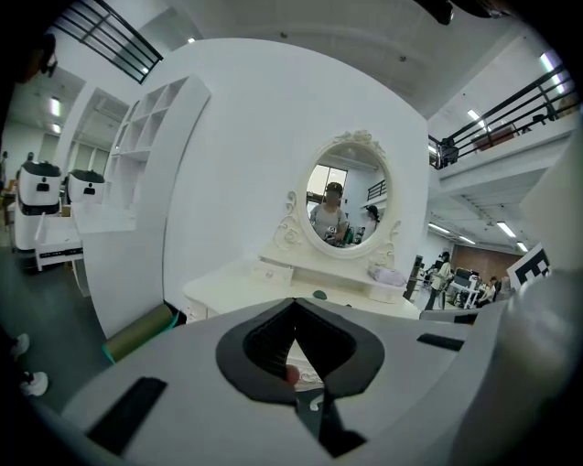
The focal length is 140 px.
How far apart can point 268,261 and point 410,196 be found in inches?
33.24

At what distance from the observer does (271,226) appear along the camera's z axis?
0.745 metres

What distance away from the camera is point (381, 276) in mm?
553

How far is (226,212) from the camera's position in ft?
2.529

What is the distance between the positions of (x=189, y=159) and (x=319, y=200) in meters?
0.941

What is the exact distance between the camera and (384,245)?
64.3cm

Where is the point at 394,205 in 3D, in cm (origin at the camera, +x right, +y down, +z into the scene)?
(54.9, -14.6, 62.5)

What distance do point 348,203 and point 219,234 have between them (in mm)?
761

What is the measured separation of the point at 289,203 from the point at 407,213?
26.01 inches

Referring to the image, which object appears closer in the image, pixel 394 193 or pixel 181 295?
pixel 394 193

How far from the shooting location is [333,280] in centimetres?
67.0

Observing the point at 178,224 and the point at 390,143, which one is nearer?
the point at 390,143

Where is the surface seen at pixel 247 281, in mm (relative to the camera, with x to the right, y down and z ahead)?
(-167, 184, 497)

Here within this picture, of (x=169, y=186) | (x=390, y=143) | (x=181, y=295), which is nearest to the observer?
(x=390, y=143)

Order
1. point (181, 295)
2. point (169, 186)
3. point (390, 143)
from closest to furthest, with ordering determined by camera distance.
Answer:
1. point (390, 143)
2. point (169, 186)
3. point (181, 295)

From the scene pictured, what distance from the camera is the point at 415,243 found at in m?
0.639

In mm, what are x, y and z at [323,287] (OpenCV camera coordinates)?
(147, 254, 604)

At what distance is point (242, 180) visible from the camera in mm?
750

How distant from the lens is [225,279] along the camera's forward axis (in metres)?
0.464

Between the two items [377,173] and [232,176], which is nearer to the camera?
[377,173]

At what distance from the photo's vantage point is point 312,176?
687 millimetres

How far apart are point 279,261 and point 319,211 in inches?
13.03

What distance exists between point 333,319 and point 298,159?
76.7 centimetres
